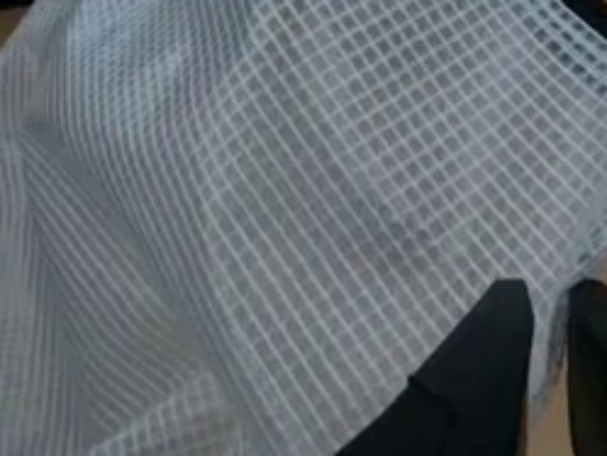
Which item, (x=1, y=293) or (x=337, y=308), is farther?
(x=1, y=293)

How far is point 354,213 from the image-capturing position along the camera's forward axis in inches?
5.89

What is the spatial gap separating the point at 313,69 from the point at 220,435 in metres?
0.090

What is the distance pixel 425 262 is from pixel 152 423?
94mm

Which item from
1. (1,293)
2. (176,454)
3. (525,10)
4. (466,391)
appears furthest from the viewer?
(1,293)

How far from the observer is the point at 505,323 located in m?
0.085

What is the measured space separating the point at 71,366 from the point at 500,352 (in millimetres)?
174

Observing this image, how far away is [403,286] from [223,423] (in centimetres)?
7.3

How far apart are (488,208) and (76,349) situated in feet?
0.448

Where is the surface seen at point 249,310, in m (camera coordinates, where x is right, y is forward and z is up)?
(-0.009, 0.156, -0.016)

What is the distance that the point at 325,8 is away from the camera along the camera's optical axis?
15.9 cm

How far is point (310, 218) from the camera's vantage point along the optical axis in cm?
15.4

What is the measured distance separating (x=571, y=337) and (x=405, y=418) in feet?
0.102

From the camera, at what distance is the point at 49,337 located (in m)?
0.241

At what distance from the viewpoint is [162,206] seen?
17.9 centimetres

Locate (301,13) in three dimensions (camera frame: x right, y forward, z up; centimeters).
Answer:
(0.0, 16.1, 4.4)

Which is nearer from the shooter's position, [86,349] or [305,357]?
[305,357]

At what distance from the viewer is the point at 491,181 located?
0.138 meters

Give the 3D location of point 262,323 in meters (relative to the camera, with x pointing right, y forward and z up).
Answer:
(-0.007, 0.154, -0.018)

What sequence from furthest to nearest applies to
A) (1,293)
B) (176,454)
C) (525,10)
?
1. (1,293)
2. (176,454)
3. (525,10)

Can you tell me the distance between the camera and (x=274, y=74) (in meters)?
0.163

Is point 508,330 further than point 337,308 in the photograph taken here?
No

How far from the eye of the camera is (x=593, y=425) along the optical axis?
0.262ft
